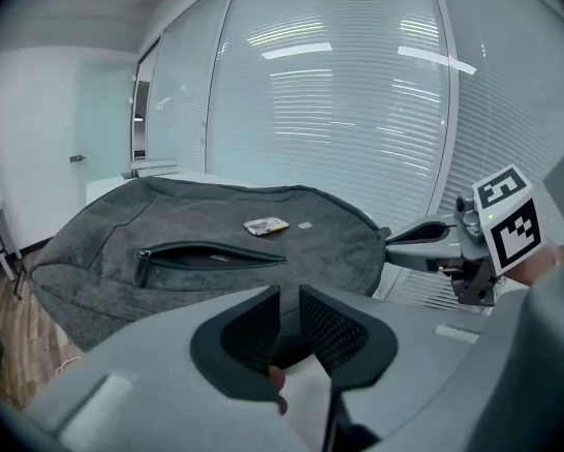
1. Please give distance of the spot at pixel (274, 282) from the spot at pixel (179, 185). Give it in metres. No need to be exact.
roughly 0.29 metres
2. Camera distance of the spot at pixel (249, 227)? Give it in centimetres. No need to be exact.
Close to 24 centimetres.
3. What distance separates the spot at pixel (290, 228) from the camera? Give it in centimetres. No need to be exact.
About 27 centimetres.
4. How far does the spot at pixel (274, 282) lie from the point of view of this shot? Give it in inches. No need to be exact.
Around 6 inches.
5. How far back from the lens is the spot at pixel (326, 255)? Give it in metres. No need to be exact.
It's 0.21 metres away.
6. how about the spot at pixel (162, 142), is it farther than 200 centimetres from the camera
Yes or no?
No
